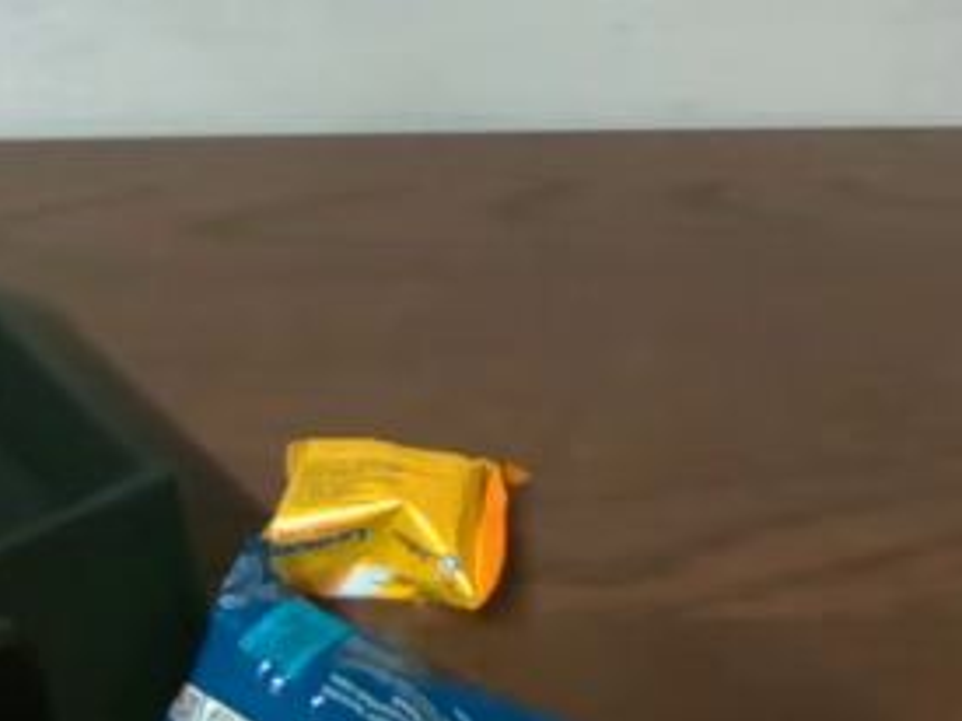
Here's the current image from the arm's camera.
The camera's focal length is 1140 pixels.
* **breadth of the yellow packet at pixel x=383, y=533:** 0.041 m
